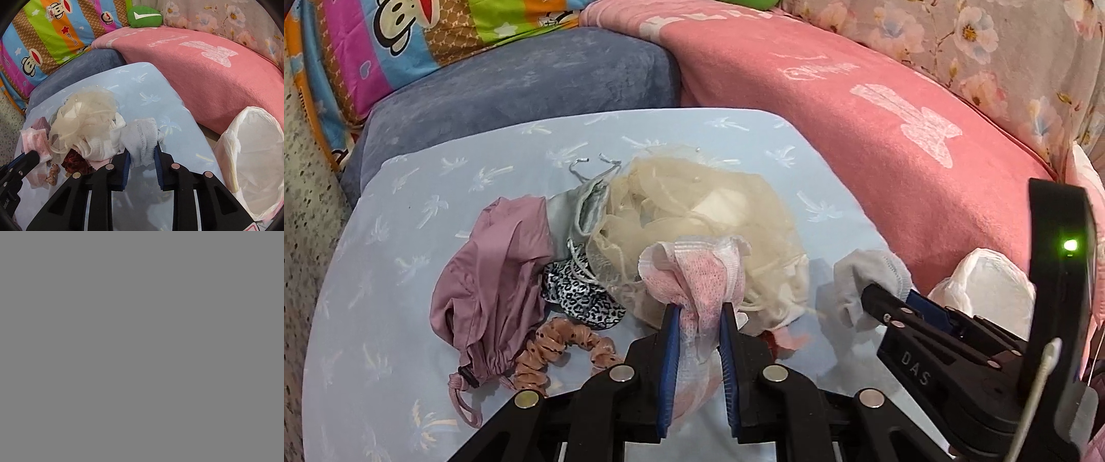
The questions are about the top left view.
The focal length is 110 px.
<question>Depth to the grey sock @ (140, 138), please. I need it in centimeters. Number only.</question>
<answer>10.9</answer>
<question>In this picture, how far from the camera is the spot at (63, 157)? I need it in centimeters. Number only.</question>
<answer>10.7</answer>
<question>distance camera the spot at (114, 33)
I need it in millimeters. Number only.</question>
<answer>705</answer>
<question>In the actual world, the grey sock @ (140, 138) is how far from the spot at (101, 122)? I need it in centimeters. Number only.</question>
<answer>8.1</answer>
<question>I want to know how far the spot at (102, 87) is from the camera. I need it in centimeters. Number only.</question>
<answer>28.3</answer>
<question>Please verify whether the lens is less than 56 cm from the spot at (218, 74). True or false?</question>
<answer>True</answer>
